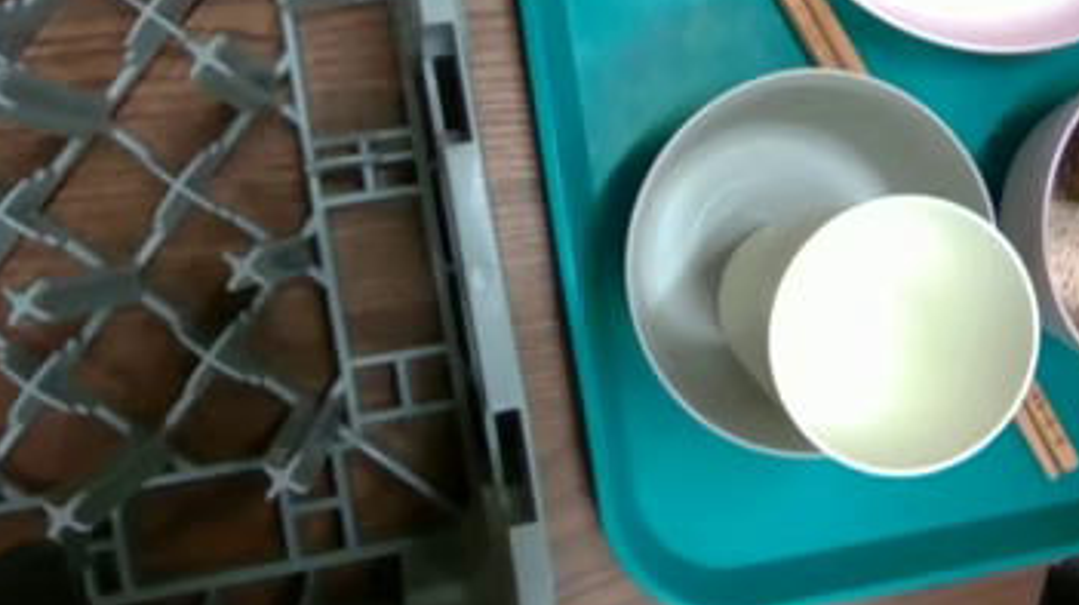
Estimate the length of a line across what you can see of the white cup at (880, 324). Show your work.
True span ≈ 7.6 cm
Edge pixels: (849, 207), (920, 475)
Apparent span = √((920 − 849)² + (475 − 207)²) = 277 px
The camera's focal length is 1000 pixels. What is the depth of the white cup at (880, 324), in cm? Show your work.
Distance from the camera = focal length × true span ÷ apparent span = 1000 × 7.6 ÷ 277 = 27.4 cm
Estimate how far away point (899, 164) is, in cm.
33.4
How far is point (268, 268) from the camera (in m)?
0.316
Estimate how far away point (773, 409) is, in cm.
32.7
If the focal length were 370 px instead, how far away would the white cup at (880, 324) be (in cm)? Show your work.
Distance from the camera = focal length × true span ÷ apparent span = 370 × 7.6 ÷ 277 = 10.2 cm
